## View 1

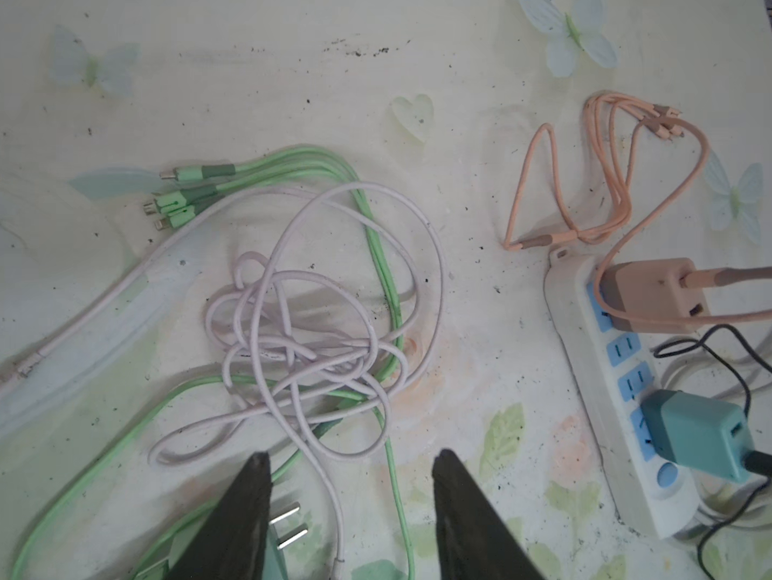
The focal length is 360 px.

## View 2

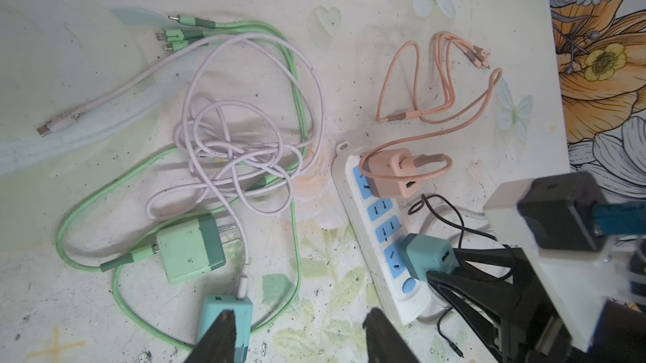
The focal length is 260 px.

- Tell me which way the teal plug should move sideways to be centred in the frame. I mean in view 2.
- Left.
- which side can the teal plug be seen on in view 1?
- Right.
